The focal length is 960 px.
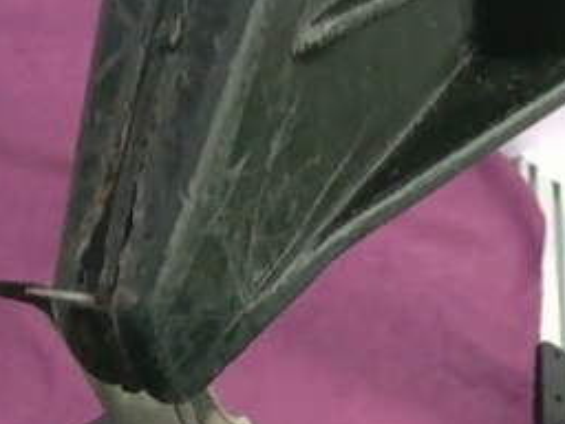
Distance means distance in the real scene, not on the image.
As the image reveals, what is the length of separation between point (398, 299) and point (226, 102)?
53.3 centimetres

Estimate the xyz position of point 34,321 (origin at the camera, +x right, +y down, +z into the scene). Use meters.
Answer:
(-0.111, 0.051, 0.451)

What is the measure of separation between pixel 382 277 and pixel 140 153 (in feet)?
1.757

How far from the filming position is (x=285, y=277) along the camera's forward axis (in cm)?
10.0

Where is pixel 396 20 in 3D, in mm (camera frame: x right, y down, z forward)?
(14, -22, 114)

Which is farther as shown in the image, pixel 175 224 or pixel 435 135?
pixel 435 135

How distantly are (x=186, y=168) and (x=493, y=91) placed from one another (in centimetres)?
5.6

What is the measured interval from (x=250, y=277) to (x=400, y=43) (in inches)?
1.47

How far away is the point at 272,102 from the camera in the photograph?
9.4 centimetres

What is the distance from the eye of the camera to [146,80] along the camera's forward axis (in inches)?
3.61

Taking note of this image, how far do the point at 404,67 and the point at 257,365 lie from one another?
0.409 m

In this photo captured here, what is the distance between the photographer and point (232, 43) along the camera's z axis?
0.292 ft

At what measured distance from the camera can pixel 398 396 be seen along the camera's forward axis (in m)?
0.558

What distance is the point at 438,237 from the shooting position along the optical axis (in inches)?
26.65

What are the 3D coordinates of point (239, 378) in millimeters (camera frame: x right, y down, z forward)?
(-21, 87, 500)

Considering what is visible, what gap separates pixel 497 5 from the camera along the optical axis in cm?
13.1

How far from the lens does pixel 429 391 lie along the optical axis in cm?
57.9

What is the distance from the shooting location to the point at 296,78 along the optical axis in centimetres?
9.7

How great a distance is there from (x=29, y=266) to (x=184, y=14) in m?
0.394
